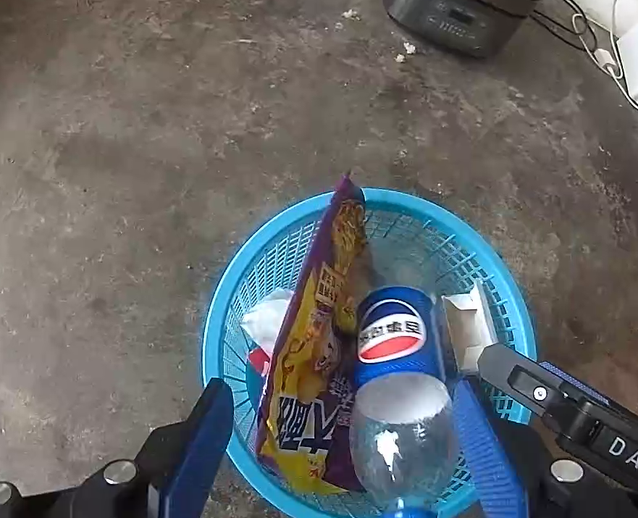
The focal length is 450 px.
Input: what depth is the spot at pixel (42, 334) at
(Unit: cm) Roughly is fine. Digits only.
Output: 43
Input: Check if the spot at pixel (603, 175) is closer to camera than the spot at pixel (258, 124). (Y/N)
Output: N
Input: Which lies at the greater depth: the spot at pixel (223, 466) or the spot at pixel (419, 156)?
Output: spot at pixel (419, 156)
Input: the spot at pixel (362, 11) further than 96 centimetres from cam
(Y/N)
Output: N
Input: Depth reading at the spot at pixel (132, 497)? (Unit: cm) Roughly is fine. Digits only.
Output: 7
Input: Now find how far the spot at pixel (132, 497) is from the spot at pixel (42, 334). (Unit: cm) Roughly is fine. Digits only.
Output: 46
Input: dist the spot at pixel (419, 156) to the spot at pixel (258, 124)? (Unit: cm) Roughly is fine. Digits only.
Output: 23
